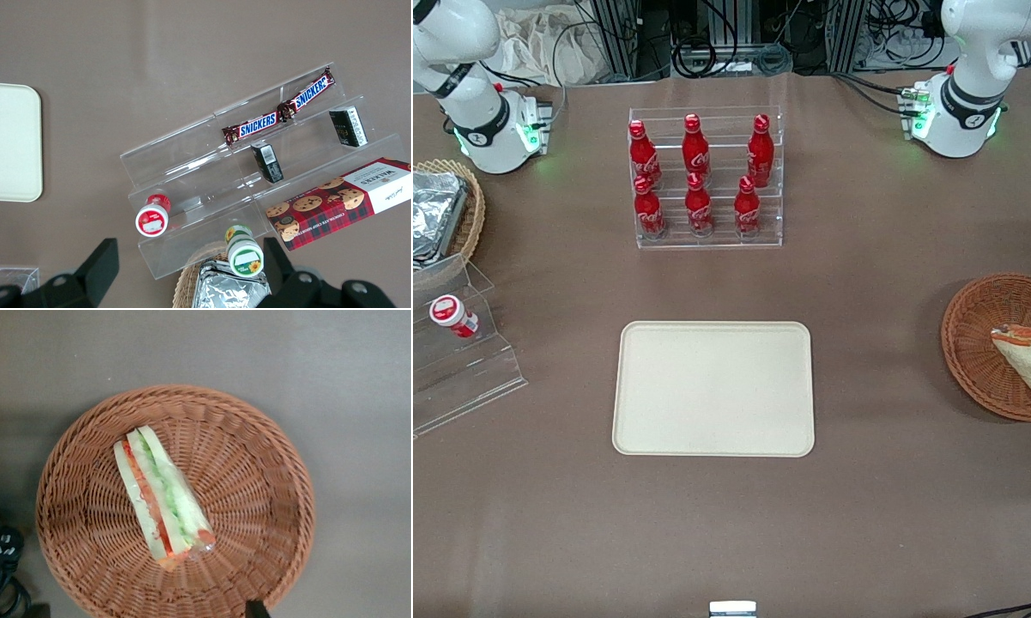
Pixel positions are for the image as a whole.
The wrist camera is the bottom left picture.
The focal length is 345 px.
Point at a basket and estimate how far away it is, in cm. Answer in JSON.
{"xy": [88, 582], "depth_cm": 38.6}
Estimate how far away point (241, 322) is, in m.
0.362
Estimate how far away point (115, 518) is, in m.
0.395
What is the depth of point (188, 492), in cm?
31.7
